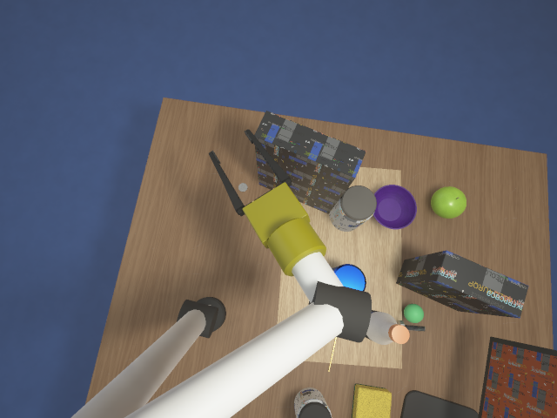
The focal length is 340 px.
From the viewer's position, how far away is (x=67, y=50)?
5.522ft

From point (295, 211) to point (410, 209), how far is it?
1.589 ft

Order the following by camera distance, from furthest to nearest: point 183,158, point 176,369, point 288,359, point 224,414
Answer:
1. point 183,158
2. point 176,369
3. point 288,359
4. point 224,414

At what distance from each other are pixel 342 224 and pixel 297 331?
1.525 ft

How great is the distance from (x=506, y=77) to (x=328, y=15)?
93.9 centimetres

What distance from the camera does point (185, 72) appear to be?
65.73 inches

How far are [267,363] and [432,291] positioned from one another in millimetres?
529

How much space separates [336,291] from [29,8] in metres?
2.186

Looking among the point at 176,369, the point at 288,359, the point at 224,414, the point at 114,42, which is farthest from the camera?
the point at 114,42

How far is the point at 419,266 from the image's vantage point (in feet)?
2.373

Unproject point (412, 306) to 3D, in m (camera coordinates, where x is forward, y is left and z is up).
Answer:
(0.775, -0.304, -0.221)

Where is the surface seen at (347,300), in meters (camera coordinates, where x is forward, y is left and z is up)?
(0.388, -0.078, -0.104)

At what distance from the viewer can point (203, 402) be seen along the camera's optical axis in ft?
0.878

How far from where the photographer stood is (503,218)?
0.865 m

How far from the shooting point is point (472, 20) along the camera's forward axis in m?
1.775

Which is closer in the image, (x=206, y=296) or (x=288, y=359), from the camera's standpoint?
(x=288, y=359)

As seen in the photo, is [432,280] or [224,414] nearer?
[224,414]

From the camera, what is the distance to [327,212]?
2.760ft

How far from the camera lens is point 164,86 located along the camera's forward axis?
5.413 feet

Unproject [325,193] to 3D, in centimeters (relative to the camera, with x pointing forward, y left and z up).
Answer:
(72.2, -9.8, 3.2)

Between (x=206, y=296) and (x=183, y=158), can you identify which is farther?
(x=183, y=158)

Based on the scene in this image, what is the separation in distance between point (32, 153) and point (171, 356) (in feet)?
5.043

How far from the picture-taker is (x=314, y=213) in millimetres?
857
